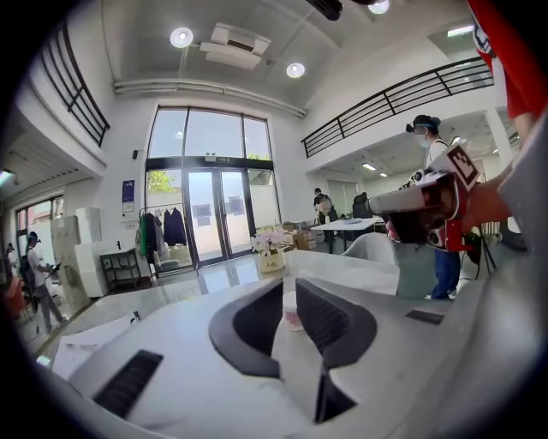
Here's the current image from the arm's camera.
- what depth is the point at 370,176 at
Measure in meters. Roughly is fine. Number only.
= 5.4
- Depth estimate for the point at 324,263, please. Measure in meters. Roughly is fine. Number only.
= 0.5
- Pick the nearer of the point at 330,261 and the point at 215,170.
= point at 330,261
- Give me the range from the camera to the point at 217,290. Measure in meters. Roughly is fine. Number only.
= 0.4
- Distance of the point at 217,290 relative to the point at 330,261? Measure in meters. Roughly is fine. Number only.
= 0.5
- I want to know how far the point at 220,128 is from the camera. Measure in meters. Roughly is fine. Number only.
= 3.0
